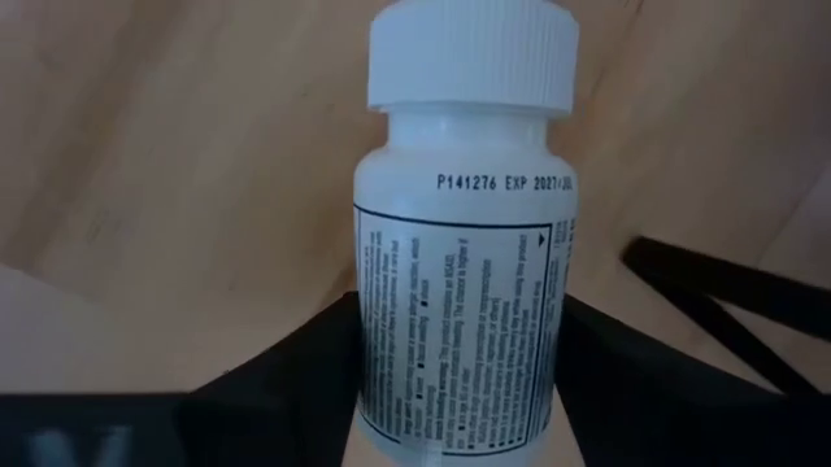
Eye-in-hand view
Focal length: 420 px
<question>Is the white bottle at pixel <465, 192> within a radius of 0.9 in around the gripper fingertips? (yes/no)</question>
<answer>no</answer>
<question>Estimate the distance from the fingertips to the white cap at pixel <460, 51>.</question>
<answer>About 6.4 cm.</answer>
